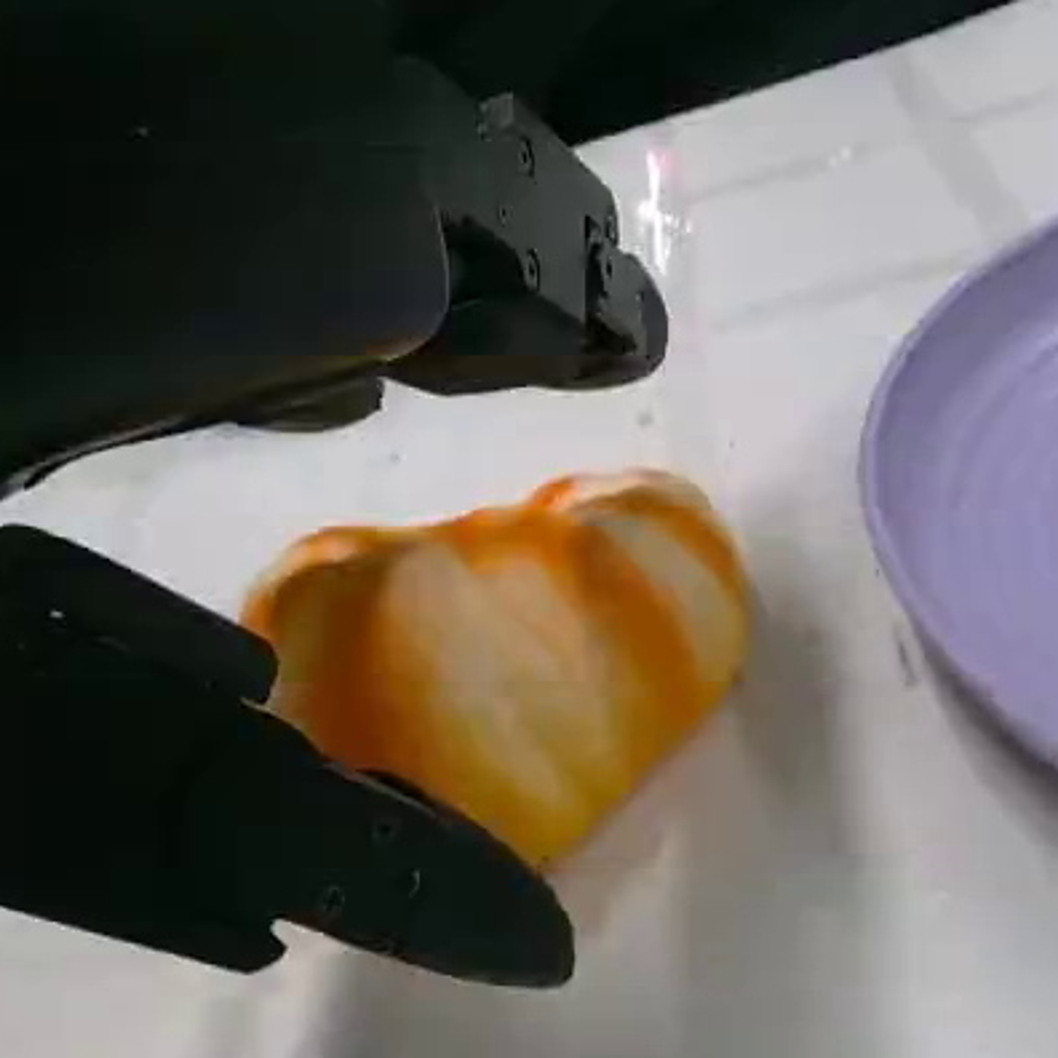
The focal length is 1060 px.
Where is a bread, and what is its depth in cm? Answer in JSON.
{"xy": [522, 653], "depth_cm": 17.1}
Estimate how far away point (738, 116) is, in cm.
42.0
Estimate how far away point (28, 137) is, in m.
0.063
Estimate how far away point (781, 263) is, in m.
0.321
